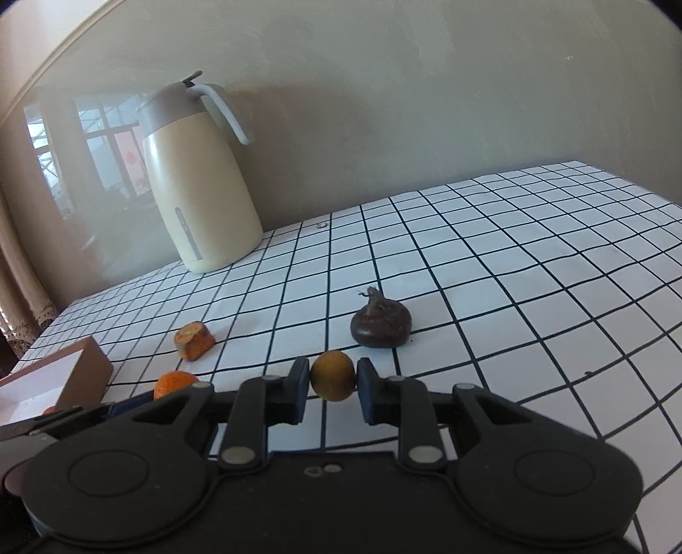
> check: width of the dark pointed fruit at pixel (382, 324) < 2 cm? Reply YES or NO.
NO
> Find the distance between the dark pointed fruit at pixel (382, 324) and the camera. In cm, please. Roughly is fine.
Roughly 19 cm
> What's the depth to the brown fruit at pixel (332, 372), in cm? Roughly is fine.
Roughly 13 cm
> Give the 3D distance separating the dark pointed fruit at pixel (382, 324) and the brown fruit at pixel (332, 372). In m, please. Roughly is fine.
Roughly 0.07 m
